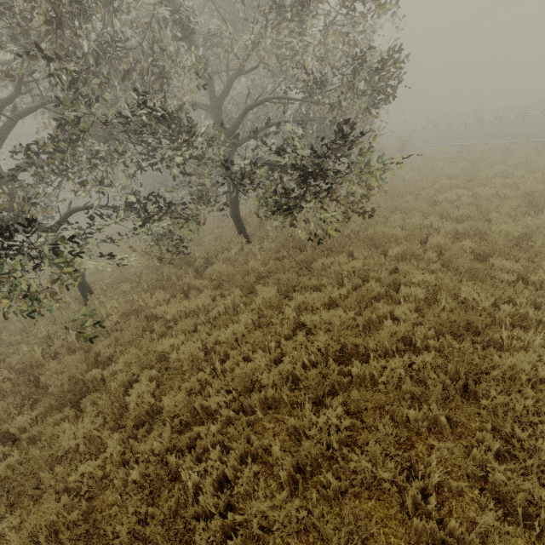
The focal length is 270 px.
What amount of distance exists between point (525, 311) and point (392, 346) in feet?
7.97

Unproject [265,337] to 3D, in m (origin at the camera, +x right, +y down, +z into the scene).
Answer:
(-0.15, 1.32, 5.54)

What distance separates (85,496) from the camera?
12.1ft

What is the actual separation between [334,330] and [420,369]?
5.05ft

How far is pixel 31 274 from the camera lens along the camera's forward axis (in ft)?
48.4

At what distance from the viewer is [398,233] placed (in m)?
8.38

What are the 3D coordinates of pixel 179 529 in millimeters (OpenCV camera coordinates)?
(-1024, 2819, 2992)

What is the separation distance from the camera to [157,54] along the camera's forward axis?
606 cm

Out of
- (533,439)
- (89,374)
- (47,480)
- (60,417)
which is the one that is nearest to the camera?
(533,439)

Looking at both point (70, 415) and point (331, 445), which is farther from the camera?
point (70, 415)

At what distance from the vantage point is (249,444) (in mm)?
3783

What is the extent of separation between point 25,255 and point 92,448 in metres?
3.31

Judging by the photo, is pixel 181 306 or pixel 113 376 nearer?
pixel 113 376

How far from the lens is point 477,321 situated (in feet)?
14.6

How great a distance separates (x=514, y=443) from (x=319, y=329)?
2847 mm

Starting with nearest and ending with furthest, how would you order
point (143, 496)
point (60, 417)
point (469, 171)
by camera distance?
point (143, 496)
point (60, 417)
point (469, 171)

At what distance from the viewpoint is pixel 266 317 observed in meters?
6.44

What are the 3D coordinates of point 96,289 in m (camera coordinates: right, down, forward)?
(-6.24, 0.62, 9.66)

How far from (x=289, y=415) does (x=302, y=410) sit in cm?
36

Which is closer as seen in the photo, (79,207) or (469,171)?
(79,207)

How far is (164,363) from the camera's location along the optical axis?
5961 millimetres

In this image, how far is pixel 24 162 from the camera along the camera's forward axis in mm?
7719
